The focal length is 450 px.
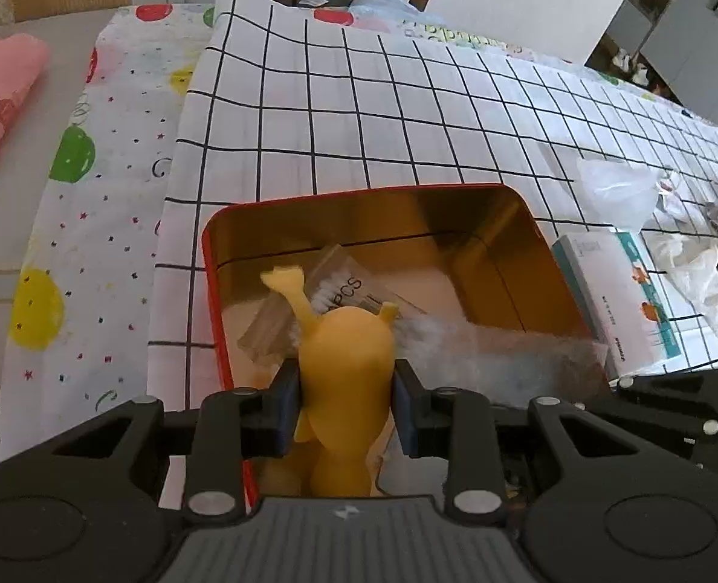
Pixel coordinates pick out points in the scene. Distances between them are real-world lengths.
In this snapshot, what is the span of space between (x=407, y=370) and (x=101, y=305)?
18.8 cm

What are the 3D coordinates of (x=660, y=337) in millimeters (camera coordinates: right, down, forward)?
(229, 38, 288)

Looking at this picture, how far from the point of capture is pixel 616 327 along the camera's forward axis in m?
0.28

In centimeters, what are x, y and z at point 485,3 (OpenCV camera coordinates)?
(36.3, -80.0, 105.0)

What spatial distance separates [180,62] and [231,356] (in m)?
0.26

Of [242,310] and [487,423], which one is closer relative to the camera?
[487,423]

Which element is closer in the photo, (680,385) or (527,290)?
(680,385)

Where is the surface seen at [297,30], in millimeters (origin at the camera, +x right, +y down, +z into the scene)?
(-58, -246, 374)

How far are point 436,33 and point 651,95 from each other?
37.9cm

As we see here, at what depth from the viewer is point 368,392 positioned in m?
0.14

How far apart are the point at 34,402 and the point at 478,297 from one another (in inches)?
10.84

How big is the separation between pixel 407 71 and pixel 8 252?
1.194 ft

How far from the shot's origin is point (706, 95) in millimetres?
1744

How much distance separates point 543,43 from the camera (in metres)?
1.20

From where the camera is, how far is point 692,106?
6.120 feet

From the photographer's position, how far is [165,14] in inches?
14.24

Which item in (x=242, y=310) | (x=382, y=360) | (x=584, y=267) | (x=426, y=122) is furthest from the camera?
(x=426, y=122)

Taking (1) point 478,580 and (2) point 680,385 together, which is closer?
(1) point 478,580

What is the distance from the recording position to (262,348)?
0.759 feet

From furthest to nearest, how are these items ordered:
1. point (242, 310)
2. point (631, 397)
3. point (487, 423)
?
point (242, 310)
point (631, 397)
point (487, 423)

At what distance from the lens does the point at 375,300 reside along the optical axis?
233 millimetres

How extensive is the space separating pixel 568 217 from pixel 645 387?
0.22 metres

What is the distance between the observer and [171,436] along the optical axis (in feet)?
0.30
